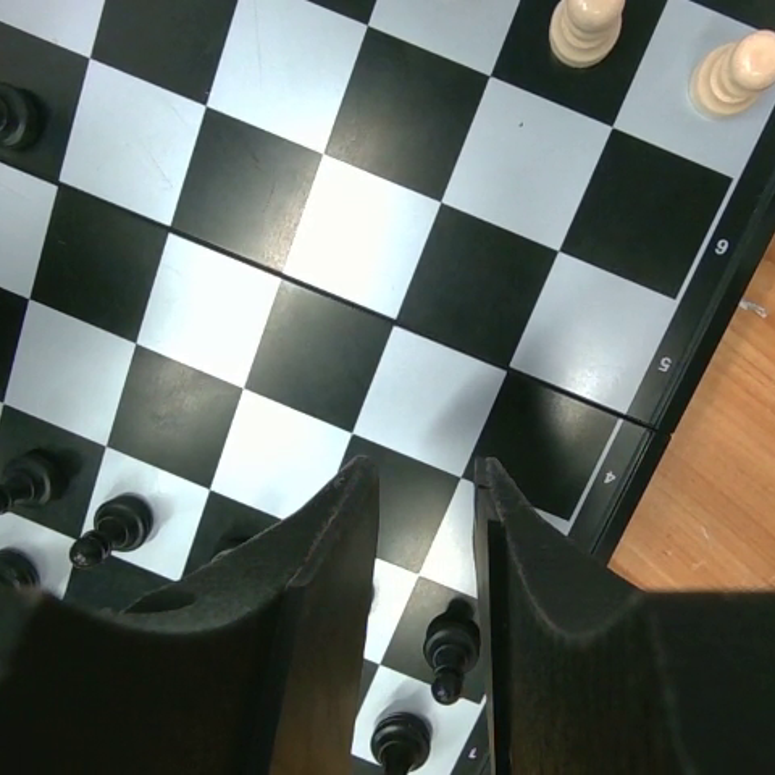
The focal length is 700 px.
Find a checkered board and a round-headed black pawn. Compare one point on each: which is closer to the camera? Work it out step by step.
Checkered board: at (356, 234), depth ≈ 17.5 cm
Round-headed black pawn: at (399, 743), depth ≈ 19.9 cm
Comparison: 17.5 < 19.9
Answer: checkered board
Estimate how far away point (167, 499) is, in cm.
19.5
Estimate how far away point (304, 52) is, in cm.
16.7
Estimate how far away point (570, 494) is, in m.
0.186
